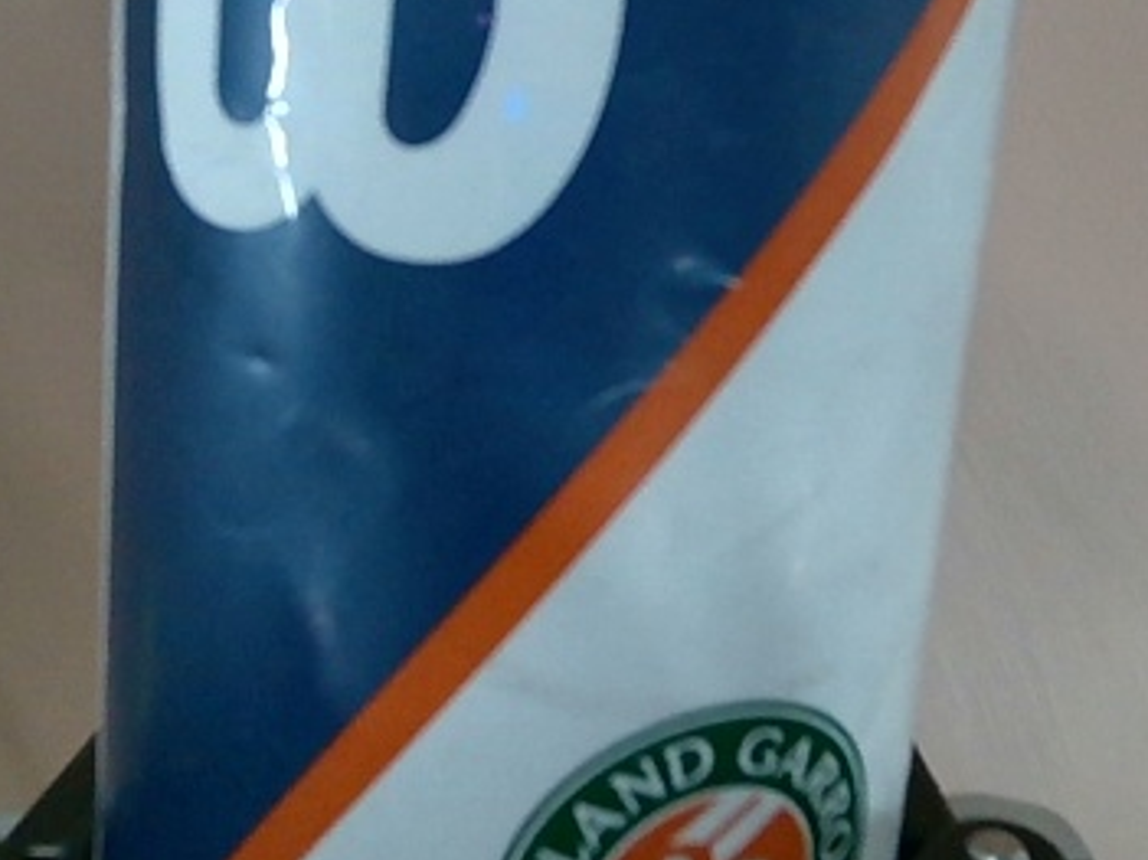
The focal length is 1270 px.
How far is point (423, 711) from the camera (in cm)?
8.8
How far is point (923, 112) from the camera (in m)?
0.092
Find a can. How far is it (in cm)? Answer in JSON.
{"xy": [557, 243], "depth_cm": 8.5}
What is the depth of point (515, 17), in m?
0.082
